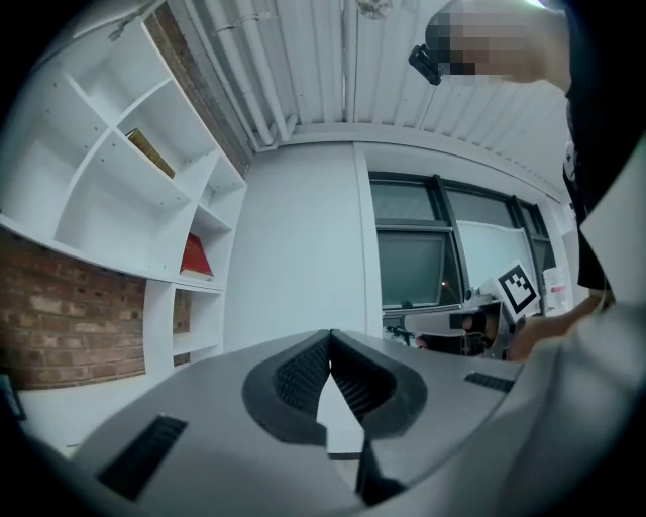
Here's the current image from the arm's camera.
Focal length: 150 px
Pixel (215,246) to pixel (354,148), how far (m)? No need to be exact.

1.5

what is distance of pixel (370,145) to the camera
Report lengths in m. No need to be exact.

1.3

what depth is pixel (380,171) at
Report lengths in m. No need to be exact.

1.5

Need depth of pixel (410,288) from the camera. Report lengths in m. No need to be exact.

1.3

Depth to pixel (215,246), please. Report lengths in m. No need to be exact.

0.7

